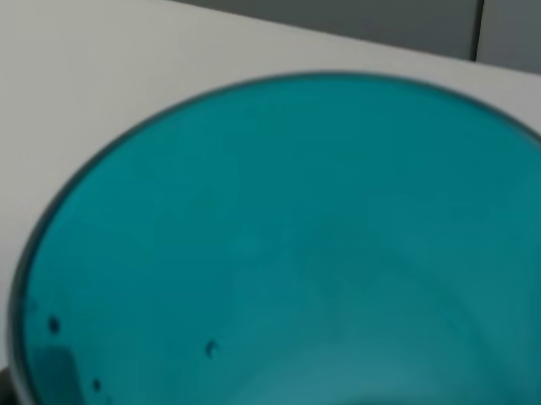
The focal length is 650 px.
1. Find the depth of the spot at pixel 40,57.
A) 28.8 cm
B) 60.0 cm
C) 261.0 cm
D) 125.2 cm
A)
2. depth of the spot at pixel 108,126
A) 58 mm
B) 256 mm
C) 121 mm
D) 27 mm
B)
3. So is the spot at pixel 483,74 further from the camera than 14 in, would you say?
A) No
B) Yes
A)
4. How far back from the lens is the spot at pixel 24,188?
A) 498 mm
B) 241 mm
B)
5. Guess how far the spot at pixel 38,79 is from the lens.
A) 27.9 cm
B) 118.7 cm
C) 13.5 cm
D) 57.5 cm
A)
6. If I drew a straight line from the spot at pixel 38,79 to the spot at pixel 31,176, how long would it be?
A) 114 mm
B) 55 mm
B)
